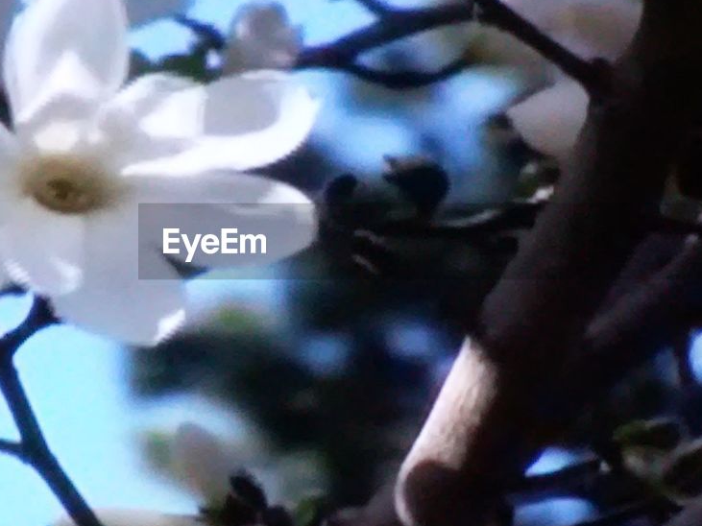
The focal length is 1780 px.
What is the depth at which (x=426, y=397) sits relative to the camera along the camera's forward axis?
3.49ft

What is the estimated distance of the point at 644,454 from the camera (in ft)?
2.13

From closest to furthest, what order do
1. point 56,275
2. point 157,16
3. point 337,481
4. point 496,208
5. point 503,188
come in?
1. point 56,275
2. point 157,16
3. point 496,208
4. point 503,188
5. point 337,481

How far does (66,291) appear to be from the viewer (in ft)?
1.36

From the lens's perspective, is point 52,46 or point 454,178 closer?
point 52,46

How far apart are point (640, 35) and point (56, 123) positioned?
0.18m

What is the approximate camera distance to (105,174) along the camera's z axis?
0.45 m

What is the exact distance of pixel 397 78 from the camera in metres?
0.66

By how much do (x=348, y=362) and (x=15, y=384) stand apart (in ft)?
2.01

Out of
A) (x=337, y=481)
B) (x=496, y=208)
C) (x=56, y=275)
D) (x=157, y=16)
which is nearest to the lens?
(x=56, y=275)

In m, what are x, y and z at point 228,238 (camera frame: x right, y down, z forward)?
(-0.03, -0.01, 0.44)

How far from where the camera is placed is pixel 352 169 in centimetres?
85

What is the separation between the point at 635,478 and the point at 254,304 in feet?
1.85

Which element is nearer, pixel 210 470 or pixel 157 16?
pixel 157 16

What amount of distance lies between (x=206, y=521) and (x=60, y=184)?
0.26 metres

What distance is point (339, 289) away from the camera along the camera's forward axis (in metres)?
1.11

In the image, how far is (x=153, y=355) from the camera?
1.19 metres

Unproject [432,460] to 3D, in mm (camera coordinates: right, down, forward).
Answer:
(27, 65, 591)

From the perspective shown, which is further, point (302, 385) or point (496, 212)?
point (302, 385)

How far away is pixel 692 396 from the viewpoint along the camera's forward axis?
771 millimetres

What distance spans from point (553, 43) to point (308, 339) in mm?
690

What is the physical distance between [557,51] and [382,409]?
0.62 meters

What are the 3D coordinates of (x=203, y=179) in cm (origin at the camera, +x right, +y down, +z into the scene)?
(-4, -2, 44)
